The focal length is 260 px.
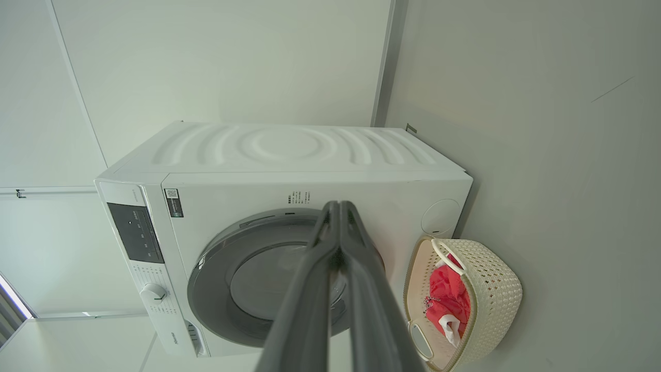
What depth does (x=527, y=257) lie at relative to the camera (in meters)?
0.512

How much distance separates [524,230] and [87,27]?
139.6cm

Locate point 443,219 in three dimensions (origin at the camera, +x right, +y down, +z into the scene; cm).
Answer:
(28.0, 2.9, 62.7)

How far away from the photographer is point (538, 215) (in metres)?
0.487

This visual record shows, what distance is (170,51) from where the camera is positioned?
87.2 centimetres

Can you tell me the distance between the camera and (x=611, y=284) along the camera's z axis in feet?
1.183

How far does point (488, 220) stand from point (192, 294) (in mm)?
720

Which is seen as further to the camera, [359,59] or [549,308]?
[359,59]

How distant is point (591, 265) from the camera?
0.391 metres

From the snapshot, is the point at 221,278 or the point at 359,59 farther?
the point at 359,59

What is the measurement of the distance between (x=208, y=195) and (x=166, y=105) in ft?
2.252

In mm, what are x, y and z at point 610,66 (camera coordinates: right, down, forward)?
(399, -201, 337)

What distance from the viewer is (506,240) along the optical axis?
0.568 meters

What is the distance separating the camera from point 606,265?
1.213ft

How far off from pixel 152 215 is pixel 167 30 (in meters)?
0.727

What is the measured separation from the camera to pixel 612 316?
35.6 centimetres

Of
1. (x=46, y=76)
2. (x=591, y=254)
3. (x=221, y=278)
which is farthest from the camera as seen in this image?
(x=46, y=76)

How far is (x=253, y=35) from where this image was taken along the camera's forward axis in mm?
900

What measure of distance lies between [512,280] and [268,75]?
100.1cm

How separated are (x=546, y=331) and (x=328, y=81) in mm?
1008

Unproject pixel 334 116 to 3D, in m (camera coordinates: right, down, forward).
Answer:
(0.021, -0.389, 1.088)

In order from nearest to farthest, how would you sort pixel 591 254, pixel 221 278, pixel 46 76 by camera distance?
pixel 591 254 < pixel 221 278 < pixel 46 76

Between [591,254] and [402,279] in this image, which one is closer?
[591,254]
